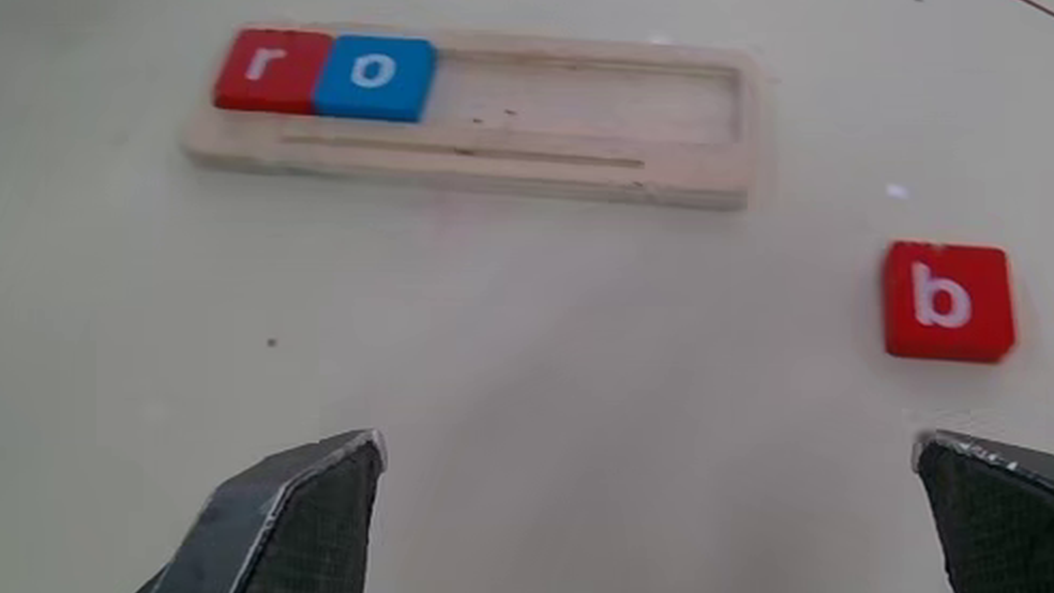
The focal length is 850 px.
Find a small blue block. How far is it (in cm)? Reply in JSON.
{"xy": [375, 78], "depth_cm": 25.5}
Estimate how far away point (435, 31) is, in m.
0.272
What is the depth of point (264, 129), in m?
0.254
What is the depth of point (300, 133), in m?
0.251
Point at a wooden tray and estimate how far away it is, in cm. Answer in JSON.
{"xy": [609, 120], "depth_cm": 26.0}
